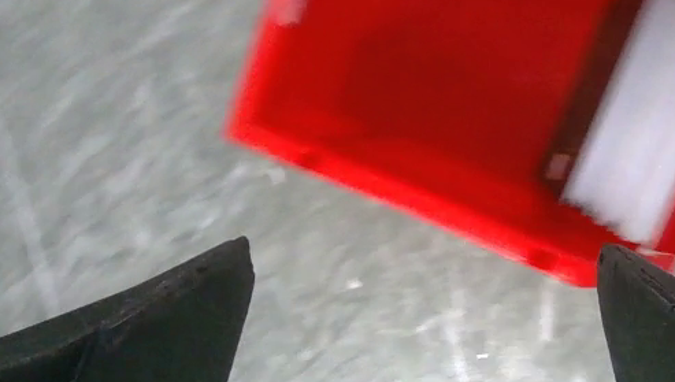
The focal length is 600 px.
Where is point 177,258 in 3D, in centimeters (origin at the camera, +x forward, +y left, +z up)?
(33.9, 8.4, -3.6)

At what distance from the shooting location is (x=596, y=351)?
0.882 feet

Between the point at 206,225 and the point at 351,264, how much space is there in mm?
81

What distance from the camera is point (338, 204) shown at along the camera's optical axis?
30.2cm

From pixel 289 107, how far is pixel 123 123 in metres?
0.13

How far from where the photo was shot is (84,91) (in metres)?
0.34

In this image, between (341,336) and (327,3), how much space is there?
166 millimetres

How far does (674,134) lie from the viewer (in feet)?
0.65

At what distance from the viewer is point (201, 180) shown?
0.33 metres

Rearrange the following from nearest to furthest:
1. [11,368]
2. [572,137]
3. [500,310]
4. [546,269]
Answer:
1. [11,368]
2. [546,269]
3. [572,137]
4. [500,310]

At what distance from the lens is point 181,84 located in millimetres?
323

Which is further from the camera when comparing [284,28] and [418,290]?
[418,290]

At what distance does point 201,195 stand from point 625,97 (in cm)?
21.7

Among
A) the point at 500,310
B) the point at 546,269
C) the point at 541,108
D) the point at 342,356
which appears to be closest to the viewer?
the point at 546,269

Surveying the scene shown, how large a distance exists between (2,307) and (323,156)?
0.26m

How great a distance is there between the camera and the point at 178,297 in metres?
0.12

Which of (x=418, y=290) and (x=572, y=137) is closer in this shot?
(x=572, y=137)

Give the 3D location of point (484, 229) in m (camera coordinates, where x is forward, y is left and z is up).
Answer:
(0.201, -0.051, -0.013)

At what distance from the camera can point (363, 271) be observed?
303 mm

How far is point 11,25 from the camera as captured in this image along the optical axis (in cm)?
35.2

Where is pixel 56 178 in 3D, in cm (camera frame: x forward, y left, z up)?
(35.7, 15.1, 0.7)

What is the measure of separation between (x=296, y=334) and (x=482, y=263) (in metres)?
0.11

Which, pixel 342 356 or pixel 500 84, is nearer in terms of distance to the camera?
pixel 500 84
